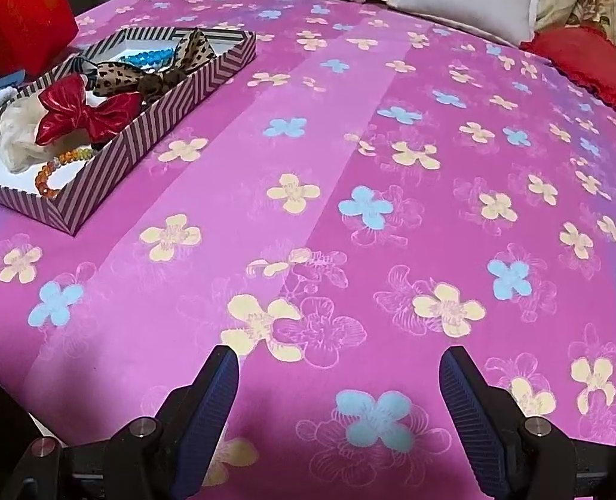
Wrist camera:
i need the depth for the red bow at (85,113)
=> Maybe 0.272 meters.
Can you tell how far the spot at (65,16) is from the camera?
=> Its depth is about 0.386 meters.
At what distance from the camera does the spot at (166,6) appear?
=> About 0.607 meters from the camera.
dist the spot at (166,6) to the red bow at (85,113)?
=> Somewhere around 0.521 meters.
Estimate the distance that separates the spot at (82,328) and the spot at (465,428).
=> The distance is about 0.202 meters.
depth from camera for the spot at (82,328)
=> 0.185 meters.
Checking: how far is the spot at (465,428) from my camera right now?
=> It's roughly 0.085 meters from the lens.
